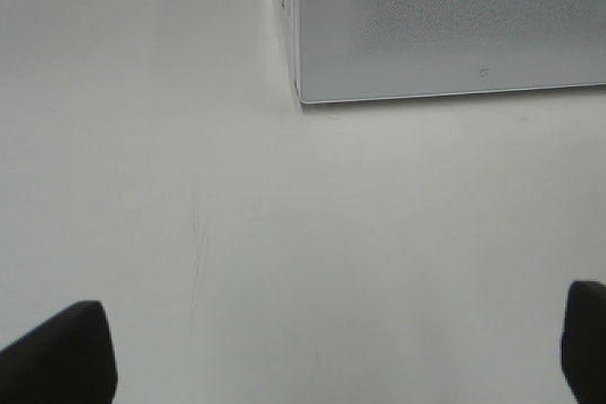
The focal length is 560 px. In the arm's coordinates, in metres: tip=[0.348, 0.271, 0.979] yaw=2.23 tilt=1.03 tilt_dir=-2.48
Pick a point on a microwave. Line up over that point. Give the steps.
Microwave: pixel (390, 22)
Spot straight below the gripper: below the image
Error right in the image ~ 0.047 m
Error up in the image ~ 0.367 m
Image right, in the arm's axes = (cos(yaw), sin(yaw)) = (cos(2.23), sin(2.23)) = (-0.612, 0.790)
Image up, in the arm's axes = (-sin(yaw), cos(yaw)) = (-0.790, -0.612)
Move = error right * image right + error up * image up = 0.047 * (-0.612, 0.790) + 0.367 * (-0.790, -0.612) = (-0.319, -0.187) m
Target = tip + move = (0.348, 0.271) + (-0.319, -0.187) = (0.029, 0.084) m
Length of the move = sqrt((-0.319)**2 + (-0.187)**2) = 0.370 m
Lined up to begin with (within 0.02 m)? 0.370 >= 0.02, so no
